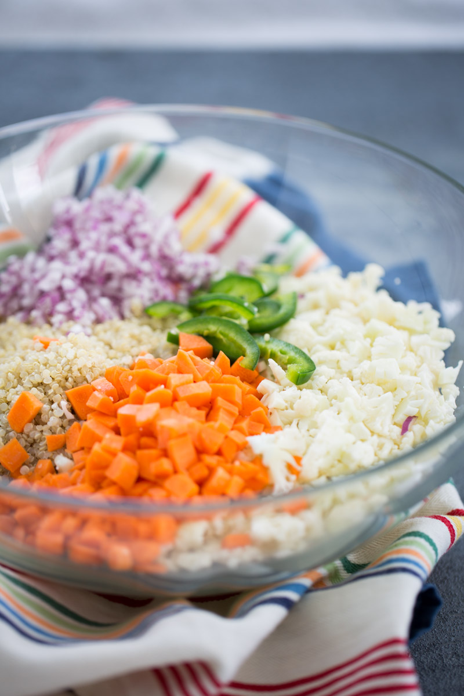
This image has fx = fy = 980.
Prompt: Of the two, the diced carrot located at <123, 470> and the sliced jalapeno located at <223, 337>, which is closest to the camera?
Response: The diced carrot

Prompt: Which of these is closer to the viewer: the point at <198, 190> or the point at <65, 408>?
Response: The point at <65, 408>

Prompt: I want to know how far the point at <269, 247> is from the camera.
Response: 15.4 inches

Prompt: the depth at the point at <296, 151>?
Response: 16.0 inches

